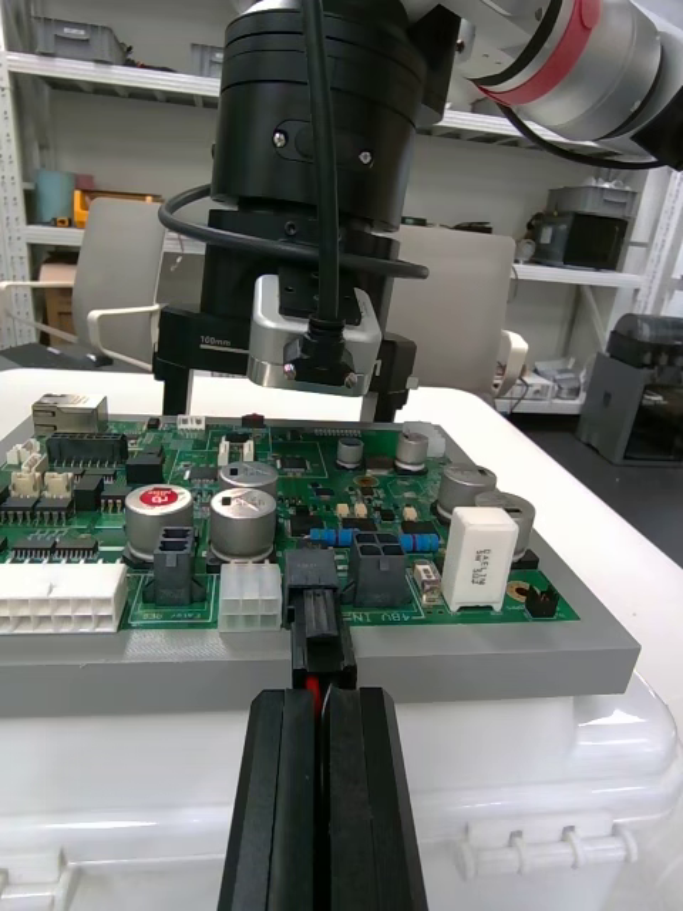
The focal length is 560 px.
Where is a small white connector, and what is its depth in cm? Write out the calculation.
Location: (245, 595)
Endpoints: (249, 564), (249, 629)
Size in the image = 629 − 564 = 65 px
Physical size ≈ 1.6 cm
Distance = focal length × physical size / size in the image = 560 × 1.6 / 65 = 13.8 cm
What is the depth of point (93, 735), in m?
0.127
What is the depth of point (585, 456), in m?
2.757
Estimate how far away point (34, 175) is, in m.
2.374
